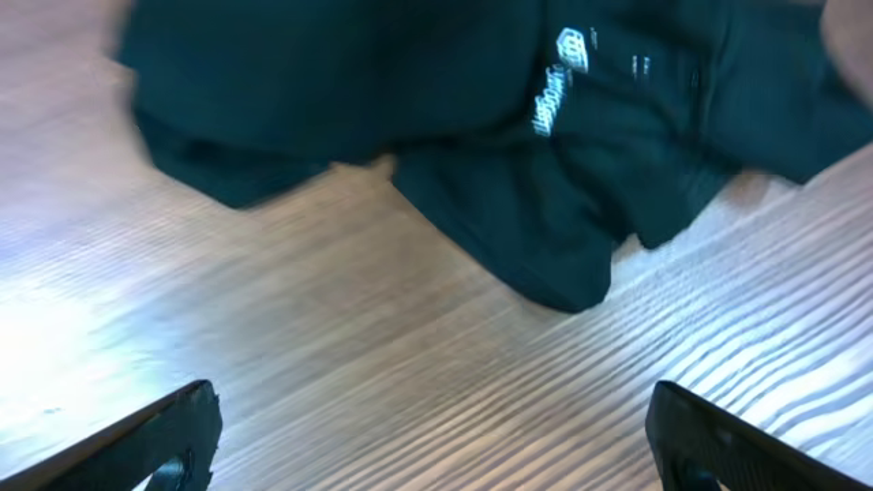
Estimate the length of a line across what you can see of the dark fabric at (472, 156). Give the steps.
Real size ≈ 44.0 cm
Opposite edges: (153, 156), (843, 156)
Size in the image = 843 - 153 = 690 px
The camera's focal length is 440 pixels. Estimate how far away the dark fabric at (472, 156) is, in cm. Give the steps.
Depth = focal length · real size / size in the image = 440 · 44.0 / 690 = 28.1 cm
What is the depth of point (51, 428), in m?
0.215
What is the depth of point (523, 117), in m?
0.253
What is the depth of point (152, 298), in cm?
23.0
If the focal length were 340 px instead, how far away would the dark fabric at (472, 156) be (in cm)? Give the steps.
Depth = focal length · real size / size in the image = 340 · 44.0 / 690 = 21.7 cm
